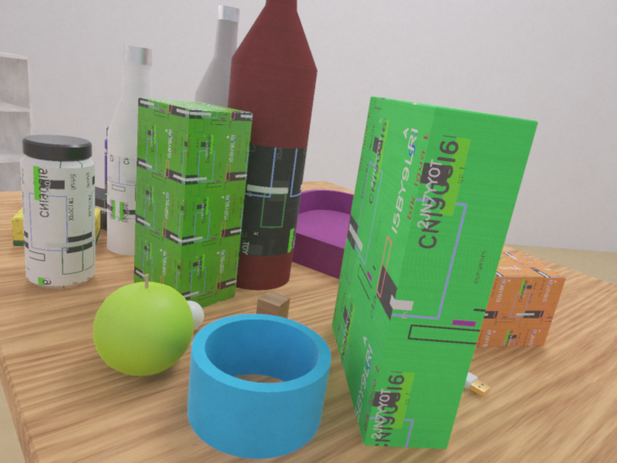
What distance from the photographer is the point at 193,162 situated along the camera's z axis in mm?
388

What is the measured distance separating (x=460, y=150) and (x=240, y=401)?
7.35 inches

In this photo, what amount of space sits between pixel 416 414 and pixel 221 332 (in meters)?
0.143

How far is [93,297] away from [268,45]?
289 mm

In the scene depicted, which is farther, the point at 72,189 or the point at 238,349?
the point at 72,189

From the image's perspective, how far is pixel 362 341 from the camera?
33.0 centimetres

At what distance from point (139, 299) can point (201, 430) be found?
97mm

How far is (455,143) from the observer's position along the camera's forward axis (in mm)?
244

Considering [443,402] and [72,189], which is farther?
[72,189]

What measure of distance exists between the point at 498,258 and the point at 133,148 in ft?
1.309

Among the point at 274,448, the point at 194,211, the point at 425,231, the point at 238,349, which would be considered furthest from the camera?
the point at 194,211

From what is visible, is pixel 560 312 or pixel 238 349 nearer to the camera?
pixel 238 349

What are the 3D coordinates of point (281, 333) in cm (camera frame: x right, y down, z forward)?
(-2.0, 7.6, 34.6)

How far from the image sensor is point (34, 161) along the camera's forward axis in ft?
1.322

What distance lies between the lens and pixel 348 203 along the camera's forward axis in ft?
2.778

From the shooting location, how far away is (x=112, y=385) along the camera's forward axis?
1.063 ft

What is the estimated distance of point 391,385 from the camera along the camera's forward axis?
0.288 metres

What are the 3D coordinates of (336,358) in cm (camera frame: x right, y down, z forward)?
(2.4, 10.8, 39.5)

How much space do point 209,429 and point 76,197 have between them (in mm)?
256

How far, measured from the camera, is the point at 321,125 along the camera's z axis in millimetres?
2817

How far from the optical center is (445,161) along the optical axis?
0.808 ft

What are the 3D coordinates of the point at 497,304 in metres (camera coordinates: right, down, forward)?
(0.177, 0.068, 0.434)

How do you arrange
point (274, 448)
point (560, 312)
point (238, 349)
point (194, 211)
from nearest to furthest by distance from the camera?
1. point (274, 448)
2. point (238, 349)
3. point (194, 211)
4. point (560, 312)
